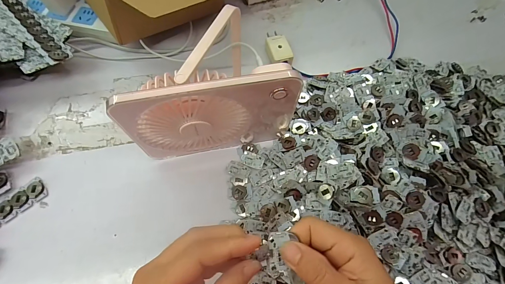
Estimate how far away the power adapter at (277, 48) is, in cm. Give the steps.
Edge pixels: (275, 30), (275, 63)
Real span ~ 5.1 cm
Span in pixels = 63 - 30 = 33 px
Focal length ~ 250 px
Distance = focal length * real span / span in pixels = 250 * 5.1 / 33 = 38.6 cm
